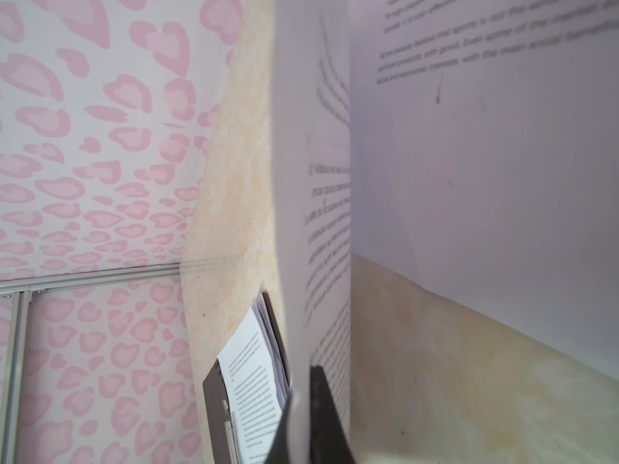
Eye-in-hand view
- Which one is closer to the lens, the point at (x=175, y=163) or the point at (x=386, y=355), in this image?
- Between the point at (x=175, y=163) and the point at (x=386, y=355), the one closer to the camera is the point at (x=386, y=355).
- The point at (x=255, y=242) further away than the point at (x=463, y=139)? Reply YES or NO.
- YES
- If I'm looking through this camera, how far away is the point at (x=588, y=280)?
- The point at (x=588, y=280) has a depth from the camera of 8.8 centimetres.
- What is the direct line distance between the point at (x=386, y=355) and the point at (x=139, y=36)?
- The straight-line distance between the point at (x=386, y=355) and the point at (x=139, y=36) is 45.2 centimetres.
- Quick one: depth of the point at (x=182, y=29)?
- The picture puts the point at (x=182, y=29) at a depth of 34.7 centimetres.
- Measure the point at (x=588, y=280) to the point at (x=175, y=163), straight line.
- The point at (x=588, y=280) and the point at (x=175, y=163) sit about 60.6 centimetres from each other.
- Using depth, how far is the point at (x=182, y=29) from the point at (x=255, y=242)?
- Taking depth into account, the point at (x=182, y=29) and the point at (x=255, y=242) are 28.8 centimetres apart.
